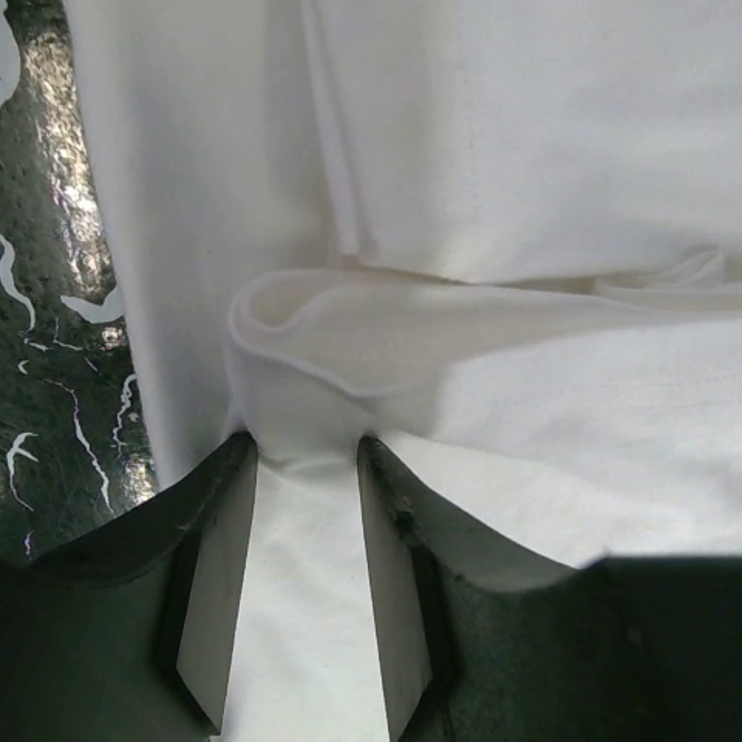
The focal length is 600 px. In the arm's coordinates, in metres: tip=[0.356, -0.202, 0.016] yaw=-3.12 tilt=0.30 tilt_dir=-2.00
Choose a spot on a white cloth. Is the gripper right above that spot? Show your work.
White cloth: at (557, 155)
Where the gripper would land: (302, 454)
Offset right in the image: about 0.047 m
Offset up in the image: about 0.072 m
Image right, in the arm's axes = (cos(yaw), sin(yaw)) = (cos(-3.12), sin(-3.12)) = (-1.000, -0.022)
Image up, in the arm's axes = (-sin(yaw), cos(yaw)) = (0.022, -1.000)
Move = offset right * image right + offset up * image up = 0.047 * (-1.000, -0.022) + 0.072 * (0.022, -1.000) = (-0.045, -0.073) m
Target = tip + move = (0.356, -0.202) + (-0.045, -0.073) = (0.311, -0.275) m
Length of the move = sqrt((-0.045)^2 + (-0.073)^2) = 0.086 m
Lined up (within 0.02 m)? 0.086 >= 0.02, so no
